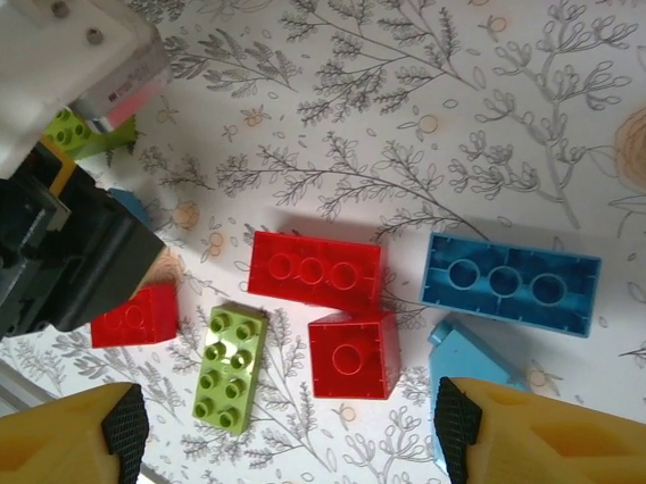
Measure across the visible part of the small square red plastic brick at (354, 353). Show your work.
Real size ~ 3.2 cm
Endpoints: (352, 319), (357, 397)
Apparent size = sqrt((357 - 352)**2 + (397 - 319)**2) = 78 px
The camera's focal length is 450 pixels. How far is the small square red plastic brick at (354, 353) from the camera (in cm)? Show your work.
Distance from the camera = focal length * real size / apparent size = 450 * 3.2 / 78 = 18.5 cm
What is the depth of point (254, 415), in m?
0.243
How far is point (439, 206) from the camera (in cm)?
21.3
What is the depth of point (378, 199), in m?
0.224
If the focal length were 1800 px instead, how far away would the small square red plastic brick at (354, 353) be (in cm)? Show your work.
Distance from the camera = focal length * real size / apparent size = 1800 * 3.2 / 78 = 73.8 cm
